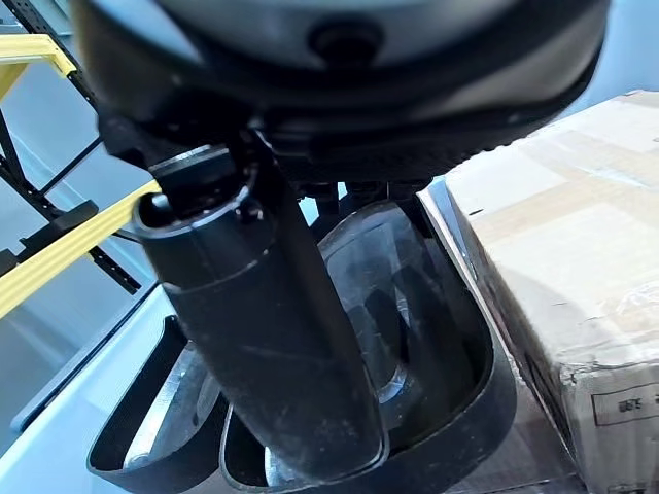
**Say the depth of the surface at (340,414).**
~7.4 cm

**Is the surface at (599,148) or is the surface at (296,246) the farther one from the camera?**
the surface at (599,148)

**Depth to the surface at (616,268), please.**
~13.7 cm

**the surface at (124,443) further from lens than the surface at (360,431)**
yes

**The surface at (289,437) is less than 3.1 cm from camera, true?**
no

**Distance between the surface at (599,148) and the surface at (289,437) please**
~29.5 cm

